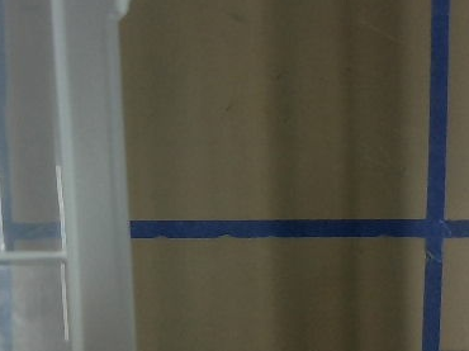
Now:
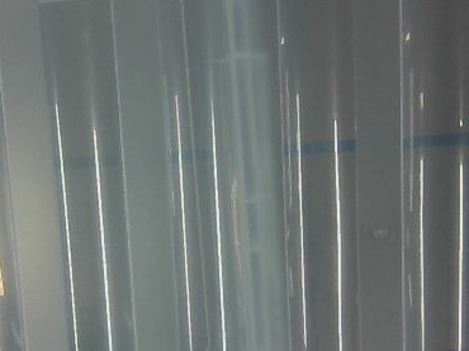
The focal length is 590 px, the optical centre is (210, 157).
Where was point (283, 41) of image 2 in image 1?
hidden
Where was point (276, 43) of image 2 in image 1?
hidden
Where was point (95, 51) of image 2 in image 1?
out of view
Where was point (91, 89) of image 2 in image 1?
out of view
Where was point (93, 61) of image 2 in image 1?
out of view
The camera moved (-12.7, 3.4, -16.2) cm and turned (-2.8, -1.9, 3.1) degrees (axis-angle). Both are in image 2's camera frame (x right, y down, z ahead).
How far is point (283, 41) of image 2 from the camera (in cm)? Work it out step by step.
In image 1: hidden, so can't triangulate
Depth by eye ≈ 47.8 cm
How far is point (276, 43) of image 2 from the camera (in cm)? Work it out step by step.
In image 1: hidden, so can't triangulate
Depth by eye ≈ 47.8 cm
